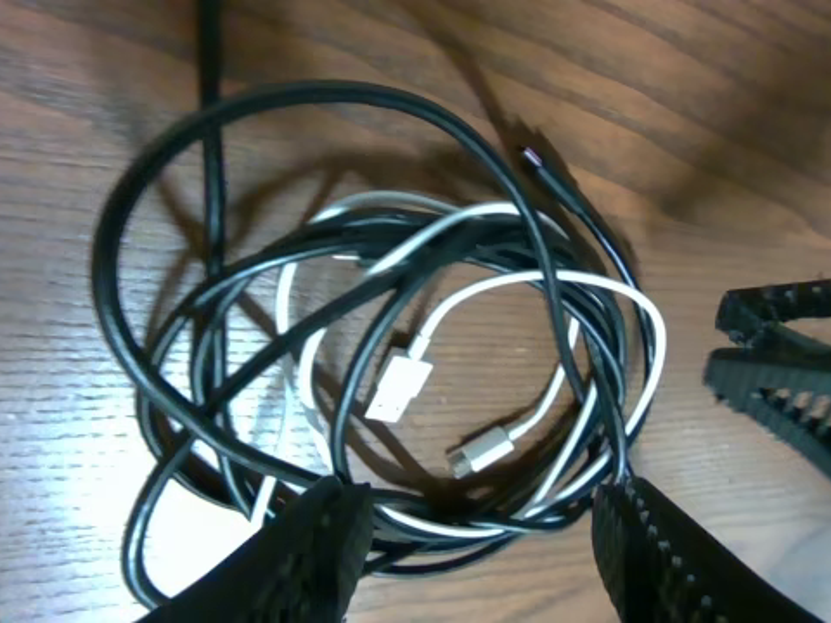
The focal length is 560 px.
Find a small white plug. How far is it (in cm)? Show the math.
Location: (404, 374)
Endpoints: (381, 420), (412, 359)
Span in pixels = sqrt((412 - 381)**2 + (420 - 359)**2) = 68 px
True span ~ 2.4 cm
Depth = focal length * true span / span in pixels = 560 * 2.4 / 68 = 19.8 cm
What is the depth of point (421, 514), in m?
0.209
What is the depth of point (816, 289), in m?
0.166
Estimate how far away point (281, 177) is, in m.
0.149
